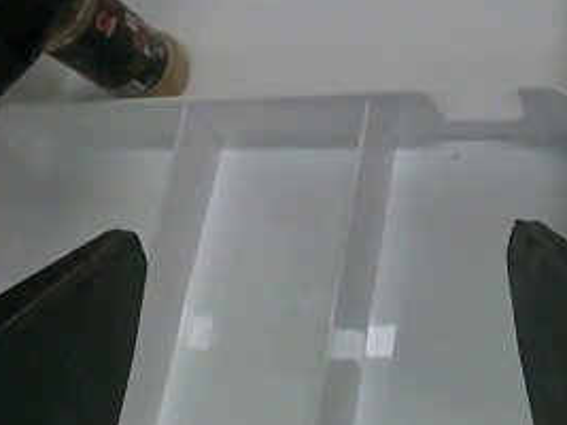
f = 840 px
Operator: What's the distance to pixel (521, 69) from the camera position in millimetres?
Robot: 321 mm
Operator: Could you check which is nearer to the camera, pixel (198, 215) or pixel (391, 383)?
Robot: pixel (391, 383)
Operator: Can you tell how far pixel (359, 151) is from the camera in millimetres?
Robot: 308 mm
